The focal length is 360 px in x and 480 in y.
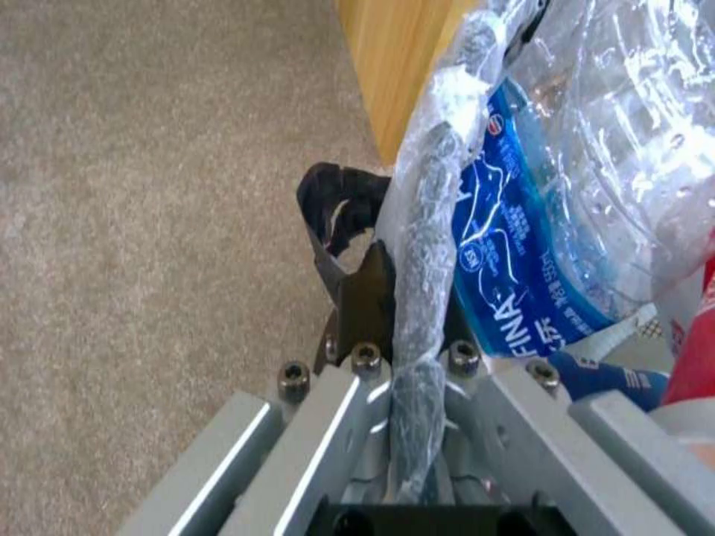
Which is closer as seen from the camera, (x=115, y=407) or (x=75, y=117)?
(x=115, y=407)

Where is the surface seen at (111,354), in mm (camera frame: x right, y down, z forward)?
(-253, 66, 373)

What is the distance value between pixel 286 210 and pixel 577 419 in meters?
0.40

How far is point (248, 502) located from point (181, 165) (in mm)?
447

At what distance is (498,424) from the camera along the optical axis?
8.5cm

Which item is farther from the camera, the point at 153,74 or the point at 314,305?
the point at 153,74

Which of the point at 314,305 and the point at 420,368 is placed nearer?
the point at 420,368

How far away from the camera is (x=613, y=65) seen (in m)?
0.16

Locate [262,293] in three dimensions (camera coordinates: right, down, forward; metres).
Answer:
(-0.107, 0.020, 0.418)

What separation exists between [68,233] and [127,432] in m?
0.18

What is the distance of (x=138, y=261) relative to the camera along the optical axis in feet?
1.32

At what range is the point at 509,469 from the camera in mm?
82

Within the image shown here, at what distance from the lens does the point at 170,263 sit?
0.41m

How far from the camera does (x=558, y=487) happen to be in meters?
0.07

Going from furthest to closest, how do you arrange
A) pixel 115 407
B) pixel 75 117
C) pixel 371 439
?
pixel 75 117 > pixel 115 407 > pixel 371 439

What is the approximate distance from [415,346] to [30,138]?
0.53 meters

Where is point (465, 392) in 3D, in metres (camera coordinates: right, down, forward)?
(0.029, 0.024, 0.095)

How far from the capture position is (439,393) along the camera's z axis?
0.10 metres

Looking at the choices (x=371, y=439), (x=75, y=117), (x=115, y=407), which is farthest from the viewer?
(x=75, y=117)

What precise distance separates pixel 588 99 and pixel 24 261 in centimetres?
51.1

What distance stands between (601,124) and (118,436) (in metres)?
0.43

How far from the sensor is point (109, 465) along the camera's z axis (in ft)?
1.14

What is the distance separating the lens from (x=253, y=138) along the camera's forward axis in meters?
0.47
